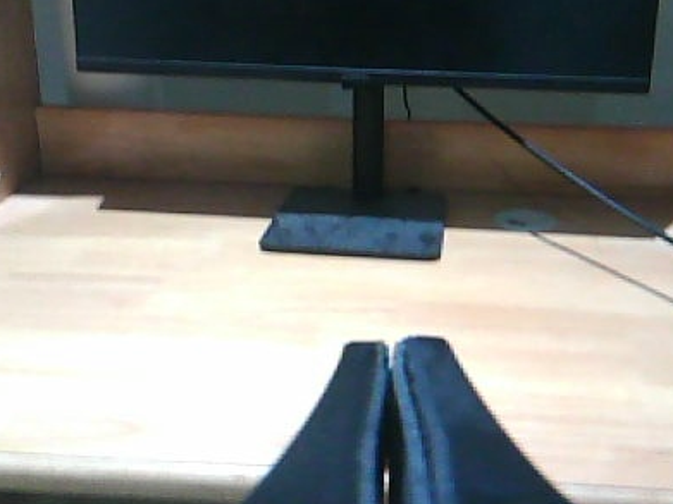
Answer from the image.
### Please tell me the depth of the point at (x=395, y=121) as seen from the camera. A rough figure will do.
Approximately 0.95m

### Please tell me the depth of the point at (x=222, y=479) as seen from the camera. A rough figure will do.
Approximately 0.51m

### Please tell me the depth of the point at (x=203, y=0) as seen from the camera. A rough figure will do.
Approximately 0.78m

### Please tell me the depth of the point at (x=410, y=171) as seen from the camera. A rough figure will do.
Approximately 0.97m

### Please tell me the depth of the point at (x=140, y=129) as seen from the camera. A rough figure will do.
Approximately 1.00m

### Please tell me the depth of the point at (x=348, y=124) as seen from the camera. A rough figure will do.
Approximately 0.96m

